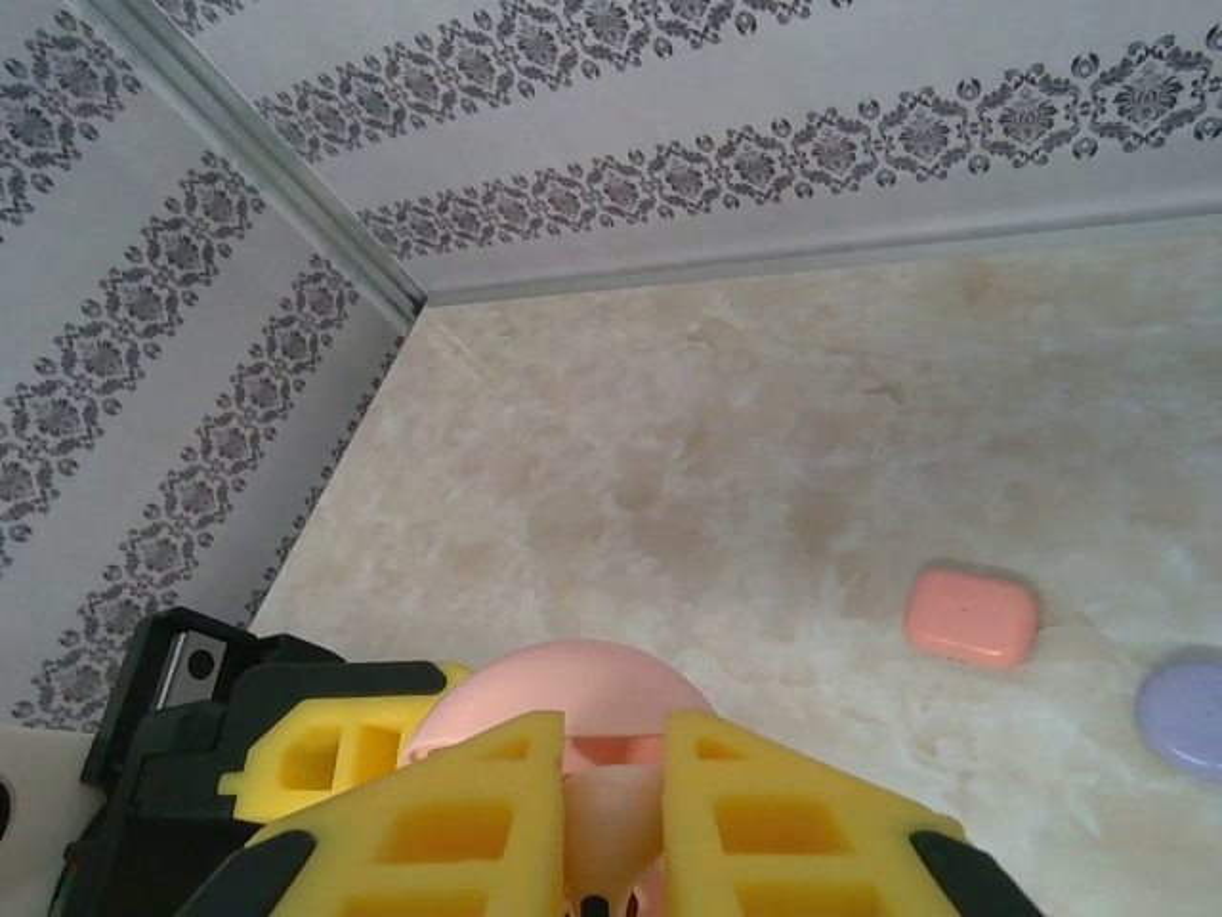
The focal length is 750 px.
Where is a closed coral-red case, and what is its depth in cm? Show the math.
Location: (970, 610)
Edges: (961, 659), (985, 571)
Apparent span = √((985 − 961)² + (659 − 571)²) = 91 px
Real span ≈ 4.7 cm
Distance = focal length × real span / apparent span = 750 × 4.7 / 91 = 38.7 cm
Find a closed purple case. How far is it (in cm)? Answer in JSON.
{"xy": [1188, 711], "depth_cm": 31.1}
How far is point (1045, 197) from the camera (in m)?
0.49
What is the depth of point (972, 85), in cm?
44.9
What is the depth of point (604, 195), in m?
0.64
